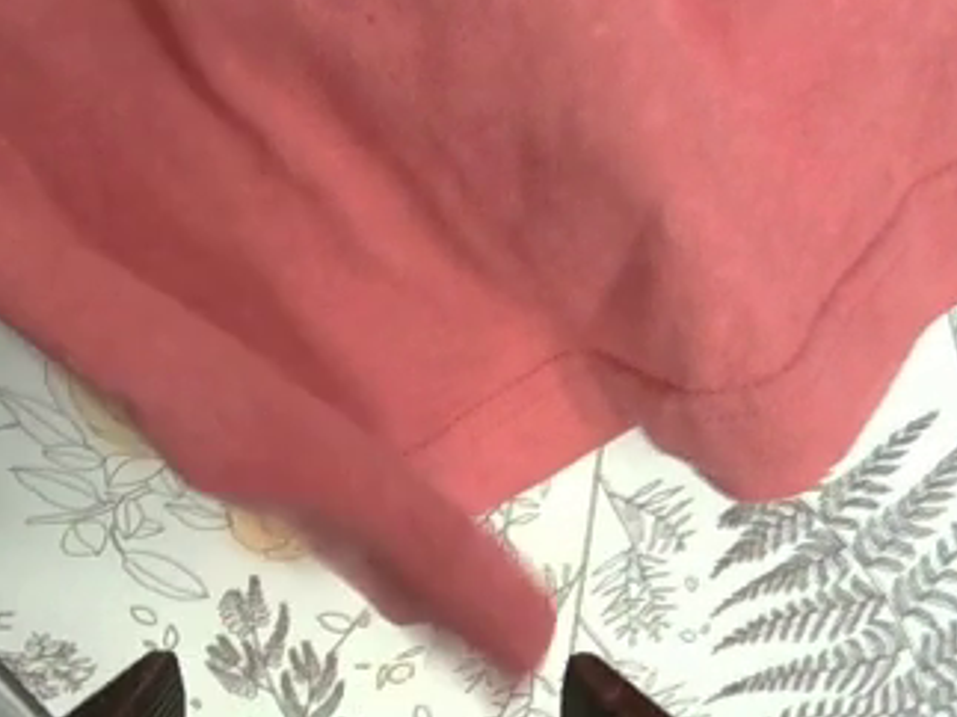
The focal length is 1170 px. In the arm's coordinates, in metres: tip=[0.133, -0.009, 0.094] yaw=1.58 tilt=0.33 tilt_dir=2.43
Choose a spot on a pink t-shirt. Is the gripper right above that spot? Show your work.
Pink t-shirt: pixel (431, 125)
Where the gripper would land: (263, 330)
Error right in the image ≈ 0.030 m
Error up in the image ≈ 0.037 m
Image right, in the arm's axes = (cos(yaw), sin(yaw)) = (cos(1.58), sin(1.58)) = (-0.009, 1.000)
Image up, in the arm's axes = (-sin(yaw), cos(yaw)) = (-1.000, -0.009)
Move = error right · image right + error up · image up = 0.030 · (-0.009, 1.000) + 0.037 · (-1.000, -0.009) = (-0.037, 0.030) m
New position = tip + move = (0.133, -0.009) + (-0.037, 0.030) = (0.096, 0.021) m
Distance to move = √((-0.037)² + 0.030²) = 0.048 m
Lined up (within 0.02 m)? 0.048 ≥ 0.02, so no
